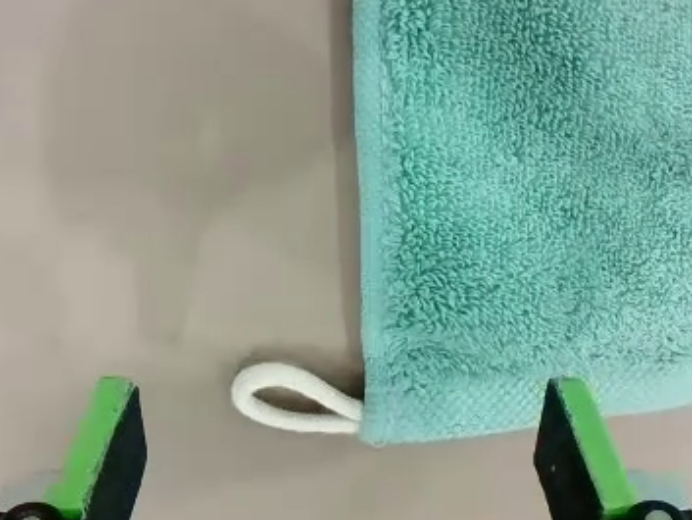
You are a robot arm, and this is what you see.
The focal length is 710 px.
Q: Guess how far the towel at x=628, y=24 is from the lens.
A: 0.138 m
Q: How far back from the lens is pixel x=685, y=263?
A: 0.169 m
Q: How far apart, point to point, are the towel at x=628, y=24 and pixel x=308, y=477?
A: 0.137 m
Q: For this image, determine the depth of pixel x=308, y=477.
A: 0.184 m
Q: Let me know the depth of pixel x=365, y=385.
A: 0.170 m
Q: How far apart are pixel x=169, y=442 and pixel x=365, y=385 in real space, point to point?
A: 0.052 m
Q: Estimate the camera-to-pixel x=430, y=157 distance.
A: 0.146 m
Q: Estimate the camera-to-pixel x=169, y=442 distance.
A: 0.174 m
